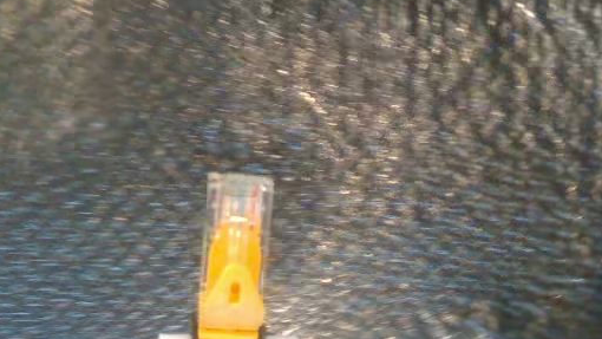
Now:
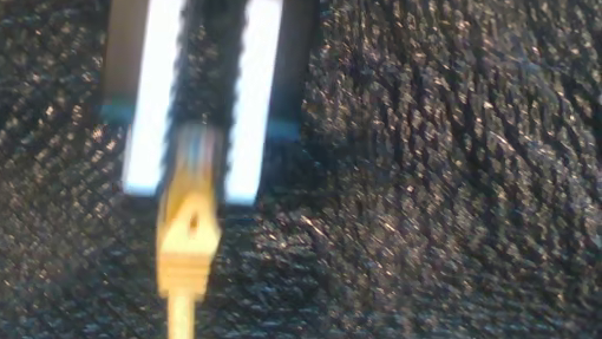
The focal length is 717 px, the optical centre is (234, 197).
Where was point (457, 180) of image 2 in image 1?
[478, 58]
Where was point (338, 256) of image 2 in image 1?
[341, 138]
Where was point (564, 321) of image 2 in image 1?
[572, 215]
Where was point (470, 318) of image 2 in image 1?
[474, 208]
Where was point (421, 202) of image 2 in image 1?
[437, 82]
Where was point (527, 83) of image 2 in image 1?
out of view
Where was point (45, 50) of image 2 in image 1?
out of view
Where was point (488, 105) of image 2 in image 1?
out of view
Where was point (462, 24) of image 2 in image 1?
out of view
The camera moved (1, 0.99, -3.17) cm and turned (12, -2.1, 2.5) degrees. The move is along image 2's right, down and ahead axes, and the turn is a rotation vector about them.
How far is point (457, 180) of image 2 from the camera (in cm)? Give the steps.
Match in image 1: (478, 58)
Lens distortion: small
Corrected for the turn = (478, 58) rotated by (-12, 2.1, -2.5) degrees = (500, 198)
Shift in x = 500 − 457 = 43 px
Pixels from centre = 500 − 234 = 266 px
Depth = (focal length × move right − pixels from centre × move ahead) / shift = (717 × 1 − 266 × (-3.17)) / 43 = (717 − (-843.22)) / 43 = 1560.22 / 43 = 36.3 cm
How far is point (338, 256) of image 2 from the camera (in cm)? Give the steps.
Match in image 1: (341, 138)
Lens distortion: small
Corrected for the turn = (341, 138) rotated by (-12, 2.1, -2.5) degrees = (369, 284)
Shift in x = 369 − 338 = 31 px
Pixels from centre = 369 − 234 = 135 px
Depth = (focal length × move right − pixels from centre × move ahead) / shift = (717 × 1 − 135 × (-3.17)) / 31 = (717 − (-427.95)) / 31 = 1144.95 / 31 = 36.9 cm
